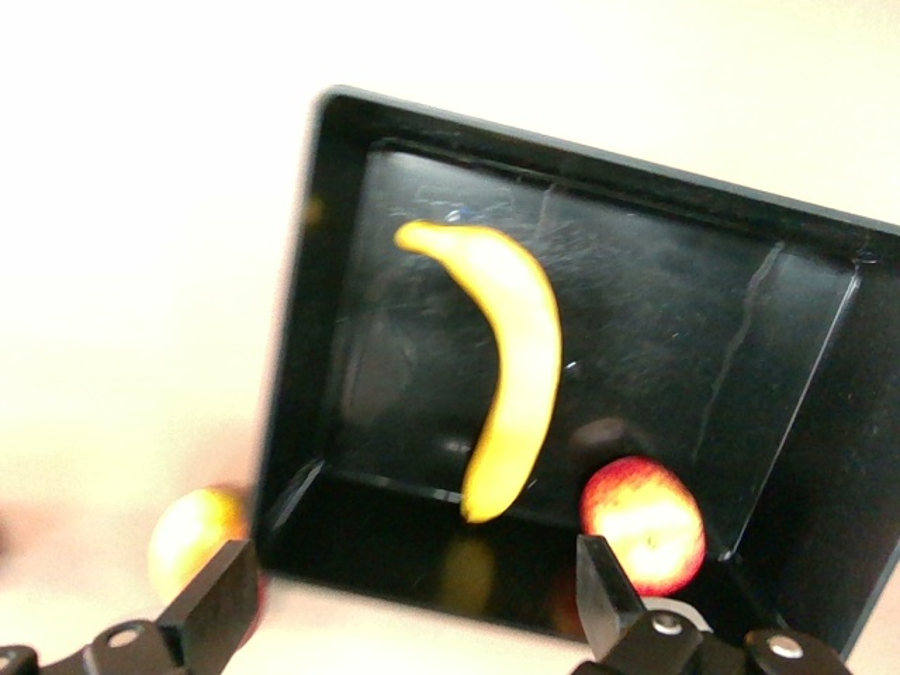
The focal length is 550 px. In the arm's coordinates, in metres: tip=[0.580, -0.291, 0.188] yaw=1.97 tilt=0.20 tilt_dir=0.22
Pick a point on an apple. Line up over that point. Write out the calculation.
Apple: pixel (636, 502)
Spot straight below the gripper: (448, 357)
Error right in the image: about 0.110 m
Error up in the image: about -0.072 m
Image right, in the arm's axes = (cos(yaw), sin(yaw)) = (cos(1.97), sin(1.97)) = (-0.389, 0.921)
Image up, in the arm's axes = (-sin(yaw), cos(yaw)) = (-0.921, -0.389)
Move = error right * image right + error up * image up = 0.110 * (-0.389, 0.921) + (-0.072) * (-0.921, -0.389) = (0.024, 0.129) m
Target = tip + move = (0.580, -0.291) + (0.024, 0.129) = (0.604, -0.162) m
Length of the move = sqrt(0.024^2 + 0.129^2) = 0.131 m
Lined up to begin with (within 0.02 m)? 0.131 >= 0.02, so no
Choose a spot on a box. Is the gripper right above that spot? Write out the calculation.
Box: pixel (729, 312)
Spot straight below the gripper: (448, 357)
Error right in the image: about 0.175 m
Error up in the image: about 0.027 m
Image right, in the arm's axes = (cos(yaw), sin(yaw)) = (cos(1.97), sin(1.97)) = (-0.389, 0.921)
Image up, in the arm's axes = (-sin(yaw), cos(yaw)) = (-0.921, -0.389)
Move = error right * image right + error up * image up = 0.175 * (-0.389, 0.921) + 0.027 * (-0.921, -0.389) = (-0.093, 0.151) m
Target = tip + move = (0.580, -0.291) + (-0.093, 0.151) = (0.487, -0.140) m
Length of the move = sqrt((-0.093)^2 + 0.151^2) = 0.177 m
Lined up (within 0.02 m)? 0.177 >= 0.02, so no
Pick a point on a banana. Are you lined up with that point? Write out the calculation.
Banana: pixel (495, 270)
Spot straight below the gripper: (448, 357)
Error right in the image: about 0.029 m
Error up in the image: about 0.059 m
Image right, in the arm's axes = (cos(yaw), sin(yaw)) = (cos(1.97), sin(1.97)) = (-0.389, 0.921)
Image up, in the arm's axes = (-sin(yaw), cos(yaw)) = (-0.921, -0.389)
Move = error right * image right + error up * image up = 0.029 * (-0.389, 0.921) + 0.059 * (-0.921, -0.389) = (-0.066, 0.004) m
Target = tip + move = (0.580, -0.291) + (-0.066, 0.004) = (0.514, -0.287) m
Length of the move = sqrt((-0.066)^2 + 0.004^2) = 0.066 m
Lined up (within 0.02 m)? 0.066 >= 0.02, so no
